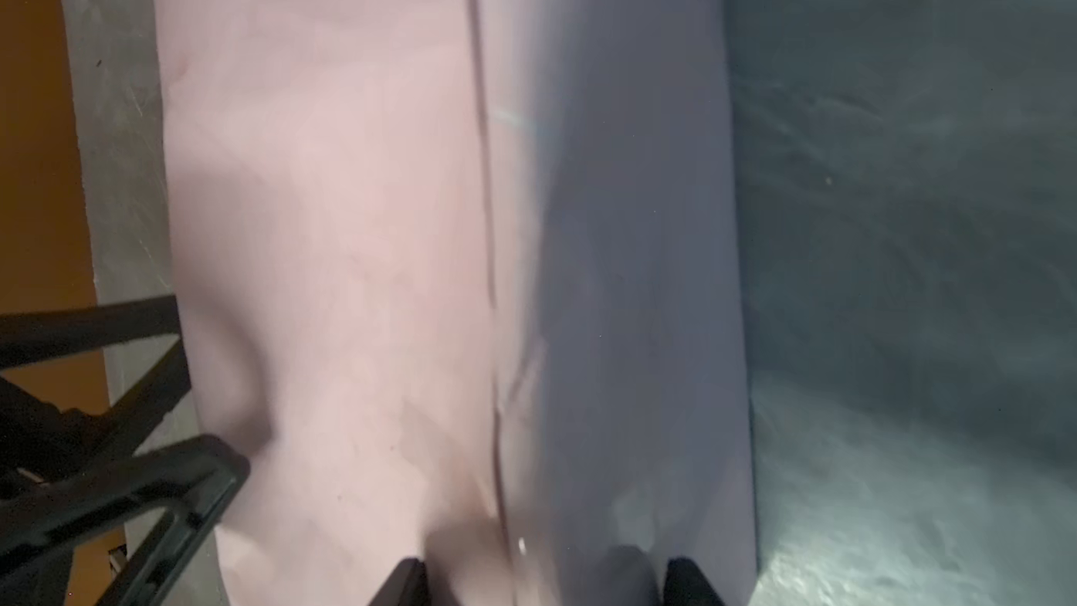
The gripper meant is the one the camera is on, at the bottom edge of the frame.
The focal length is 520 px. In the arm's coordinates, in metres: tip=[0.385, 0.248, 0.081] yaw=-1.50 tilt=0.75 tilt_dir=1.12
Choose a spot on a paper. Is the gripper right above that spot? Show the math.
Paper: at (343, 160)
Going straight down, the gripper lands at: (540, 584)
Error right in the picture ≈ -0.022 m
Error up in the picture ≈ 0.071 m
Picture right, in the arm's axes = (cos(yaw), sin(yaw)) = (cos(-1.50), sin(-1.50)) = (0.071, -0.997)
Picture up, in the arm's axes = (-sin(yaw), cos(yaw)) = (0.997, 0.071)
Move = error right · picture right + error up · picture up = -0.022 · (0.071, -0.997) + 0.071 · (0.997, 0.071) = (0.069, 0.027) m
New position = tip + move = (0.385, 0.248) + (0.069, 0.027) = (0.454, 0.275) m
Distance to move = √(0.069² + 0.027²) = 0.074 m
Lined up (within 0.02 m)? 0.074 ≥ 0.02, so no
